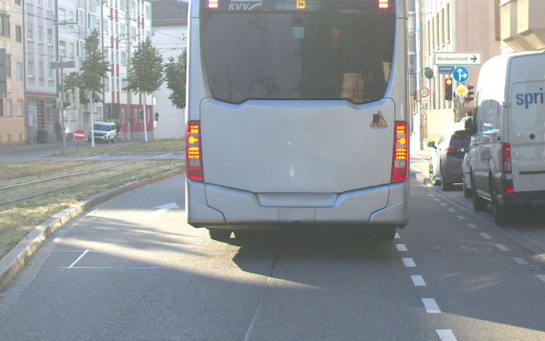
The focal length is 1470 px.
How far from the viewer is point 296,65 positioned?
1608 cm

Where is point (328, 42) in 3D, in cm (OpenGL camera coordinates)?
(62, 139, -1609)

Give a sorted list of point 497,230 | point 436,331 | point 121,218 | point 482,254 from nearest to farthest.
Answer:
point 436,331
point 482,254
point 497,230
point 121,218

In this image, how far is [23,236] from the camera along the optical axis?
19.3 metres

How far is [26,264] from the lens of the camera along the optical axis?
1523 cm

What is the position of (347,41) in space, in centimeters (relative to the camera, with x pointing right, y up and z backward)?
(81, 140, -1608)

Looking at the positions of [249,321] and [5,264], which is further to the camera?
[5,264]

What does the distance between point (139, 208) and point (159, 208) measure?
35 centimetres

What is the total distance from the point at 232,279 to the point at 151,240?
4.78 meters

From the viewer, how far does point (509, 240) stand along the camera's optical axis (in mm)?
19906

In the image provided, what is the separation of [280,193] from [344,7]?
215cm

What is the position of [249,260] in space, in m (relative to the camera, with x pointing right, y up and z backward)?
(-0.27, -1.03, -17.03)

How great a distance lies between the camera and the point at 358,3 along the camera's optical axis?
16.1 metres

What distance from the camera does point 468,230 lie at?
2153 cm

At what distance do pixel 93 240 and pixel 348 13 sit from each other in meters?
5.39

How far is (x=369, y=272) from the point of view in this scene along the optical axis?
15.6 m

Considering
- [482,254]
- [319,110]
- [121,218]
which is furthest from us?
[121,218]

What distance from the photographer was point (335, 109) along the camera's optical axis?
16.1 metres

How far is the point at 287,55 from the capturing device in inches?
634

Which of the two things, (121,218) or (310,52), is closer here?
(310,52)

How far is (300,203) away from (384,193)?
3.05ft

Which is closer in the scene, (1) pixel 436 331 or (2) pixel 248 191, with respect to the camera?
(1) pixel 436 331

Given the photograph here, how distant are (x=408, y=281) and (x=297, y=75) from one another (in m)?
2.75
